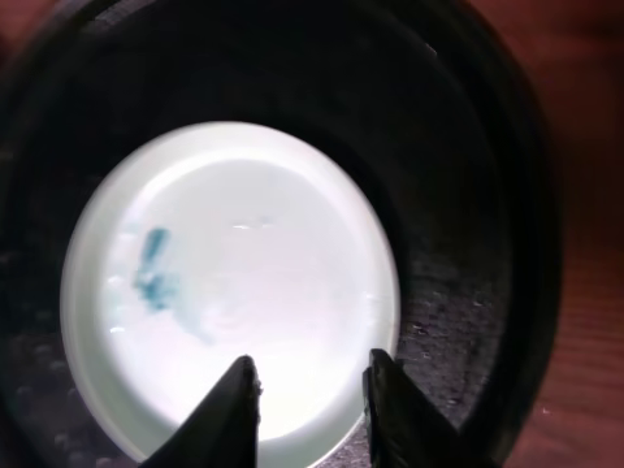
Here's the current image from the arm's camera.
I need to know which is nearer the camera, the spot at pixel (86, 94) or the plate at (233, 261). Answer in a sentence. -> The plate at (233, 261) is the nearer one.
I need to know which is nearer the camera, the spot at pixel (103, 243) or the spot at pixel (406, 212). Answer in a sentence. -> The spot at pixel (406, 212) is the nearer one.
I need to know which is nearer the camera, the spot at pixel (133, 216) or the spot at pixel (398, 252). Answer in a sentence. -> The spot at pixel (398, 252) is the nearer one.
